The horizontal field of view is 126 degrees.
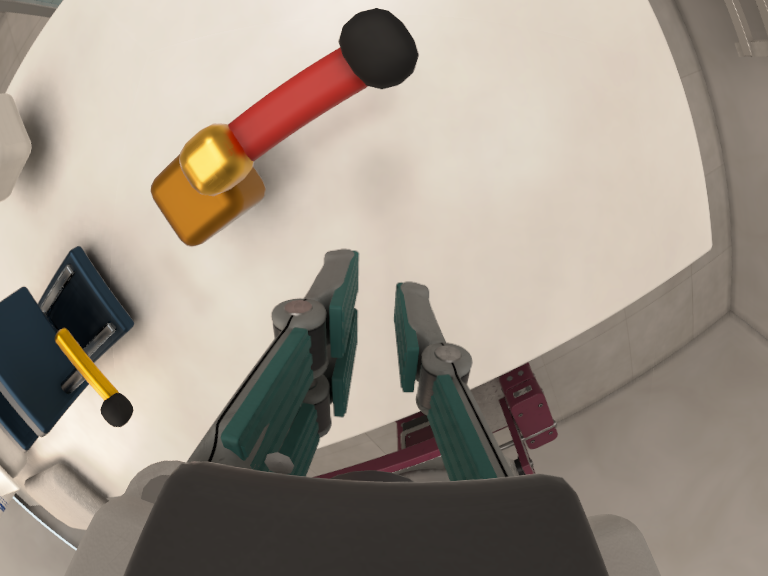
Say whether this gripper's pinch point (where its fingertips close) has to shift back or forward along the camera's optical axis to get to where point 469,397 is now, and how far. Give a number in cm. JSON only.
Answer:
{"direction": "back", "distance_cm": 5.0}

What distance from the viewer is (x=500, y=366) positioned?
0.312 m

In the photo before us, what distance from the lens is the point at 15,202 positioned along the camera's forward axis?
0.756 feet

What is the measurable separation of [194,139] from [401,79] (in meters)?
0.084

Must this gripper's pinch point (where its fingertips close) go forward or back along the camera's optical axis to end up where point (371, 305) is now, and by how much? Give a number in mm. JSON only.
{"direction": "forward", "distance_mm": 151}

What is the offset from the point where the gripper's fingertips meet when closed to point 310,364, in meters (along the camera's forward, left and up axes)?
(-0.045, 0.016, -0.007)

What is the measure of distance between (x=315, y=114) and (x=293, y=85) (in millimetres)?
15

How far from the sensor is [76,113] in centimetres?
20.1

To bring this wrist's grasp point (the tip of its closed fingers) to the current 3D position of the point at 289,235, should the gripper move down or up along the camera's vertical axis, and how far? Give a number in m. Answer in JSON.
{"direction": "up", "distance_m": 0.053}

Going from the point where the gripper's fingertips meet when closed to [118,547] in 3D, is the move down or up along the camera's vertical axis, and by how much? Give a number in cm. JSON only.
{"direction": "down", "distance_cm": 2.0}

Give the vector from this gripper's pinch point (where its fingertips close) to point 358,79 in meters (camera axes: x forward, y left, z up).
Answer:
(-0.017, 0.007, 0.092)

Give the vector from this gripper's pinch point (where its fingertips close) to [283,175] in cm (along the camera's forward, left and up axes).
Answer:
(10.6, 7.0, 9.5)

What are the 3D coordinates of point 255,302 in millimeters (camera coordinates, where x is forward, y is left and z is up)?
(283, 109, -12)

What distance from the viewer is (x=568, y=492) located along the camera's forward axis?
0.020 m

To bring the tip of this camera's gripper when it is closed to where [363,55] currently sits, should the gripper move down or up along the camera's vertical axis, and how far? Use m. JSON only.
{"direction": "up", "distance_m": 0.092}

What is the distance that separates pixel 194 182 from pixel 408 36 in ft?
0.324

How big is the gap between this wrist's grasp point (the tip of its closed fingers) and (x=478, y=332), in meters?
0.186

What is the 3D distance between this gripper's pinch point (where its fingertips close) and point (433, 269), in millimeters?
146

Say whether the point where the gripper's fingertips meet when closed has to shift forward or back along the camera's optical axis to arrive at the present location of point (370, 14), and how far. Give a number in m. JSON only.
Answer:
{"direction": "back", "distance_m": 0.038}

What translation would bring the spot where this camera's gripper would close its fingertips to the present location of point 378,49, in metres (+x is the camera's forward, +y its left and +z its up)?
(-0.034, -0.001, 0.093)
